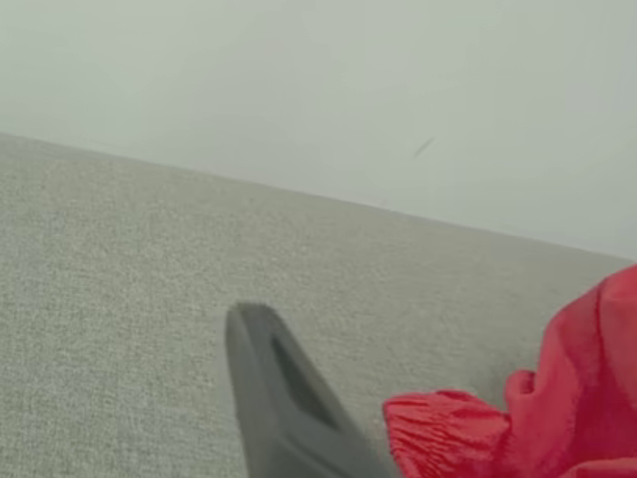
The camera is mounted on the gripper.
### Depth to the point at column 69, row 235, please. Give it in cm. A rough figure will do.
31 cm

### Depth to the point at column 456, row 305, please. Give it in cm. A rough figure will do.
38 cm

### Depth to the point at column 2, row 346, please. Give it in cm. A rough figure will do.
24 cm

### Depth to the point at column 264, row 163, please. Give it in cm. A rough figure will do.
64 cm

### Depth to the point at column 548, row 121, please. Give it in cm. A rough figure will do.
69 cm

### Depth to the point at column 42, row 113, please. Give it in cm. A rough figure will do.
57 cm

